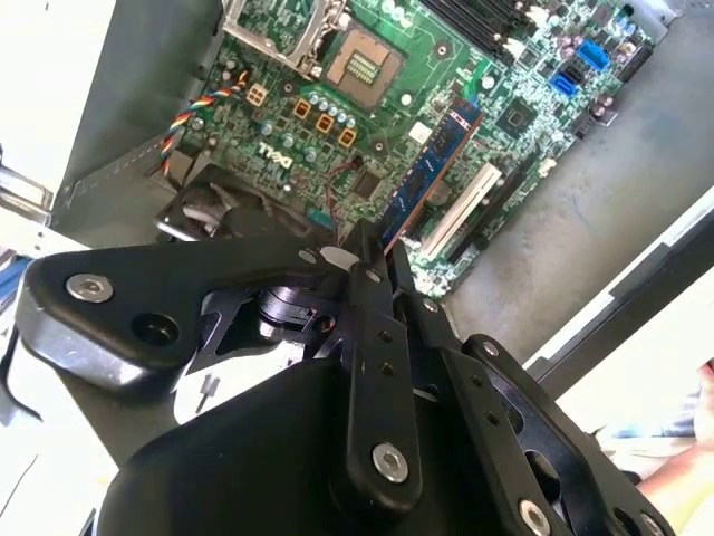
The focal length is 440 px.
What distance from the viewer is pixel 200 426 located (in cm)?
6.3

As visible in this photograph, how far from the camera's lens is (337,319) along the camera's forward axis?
0.12 m

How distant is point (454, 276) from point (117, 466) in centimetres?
33.9

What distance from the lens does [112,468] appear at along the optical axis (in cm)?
6.0

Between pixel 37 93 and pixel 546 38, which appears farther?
pixel 546 38

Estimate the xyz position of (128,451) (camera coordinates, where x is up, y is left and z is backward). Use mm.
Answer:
(-26, 32, -62)

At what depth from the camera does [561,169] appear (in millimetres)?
327

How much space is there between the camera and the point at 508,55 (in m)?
0.28

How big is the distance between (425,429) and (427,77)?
274 millimetres

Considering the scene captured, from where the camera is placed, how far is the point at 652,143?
10.27 inches

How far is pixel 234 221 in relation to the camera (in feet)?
0.79

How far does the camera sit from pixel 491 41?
28.5 centimetres

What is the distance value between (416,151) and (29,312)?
0.959ft

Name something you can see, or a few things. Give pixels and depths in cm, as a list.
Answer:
- ram (430, 168): 14.4 cm

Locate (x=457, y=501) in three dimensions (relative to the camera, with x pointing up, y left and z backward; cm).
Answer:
(-3.7, -1.6, -6.9)

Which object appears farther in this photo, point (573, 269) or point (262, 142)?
point (262, 142)

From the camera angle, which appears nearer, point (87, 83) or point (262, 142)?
point (87, 83)

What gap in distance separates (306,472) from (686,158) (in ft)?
0.88
